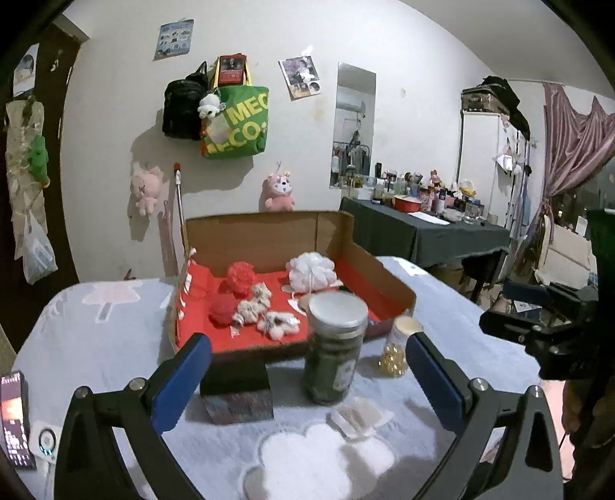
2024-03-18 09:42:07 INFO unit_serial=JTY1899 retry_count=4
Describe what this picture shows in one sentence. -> A robot gripper reaches over a bed or table with a pale blue cover, where an open cardboard box with a red lining and a tall jar sit in a cluttered room.
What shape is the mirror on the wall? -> A tall, narrow rectangle
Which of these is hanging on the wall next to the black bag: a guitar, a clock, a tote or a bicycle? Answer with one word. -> Tote
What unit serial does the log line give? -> JTY1899
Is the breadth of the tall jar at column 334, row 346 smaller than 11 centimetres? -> Yes.
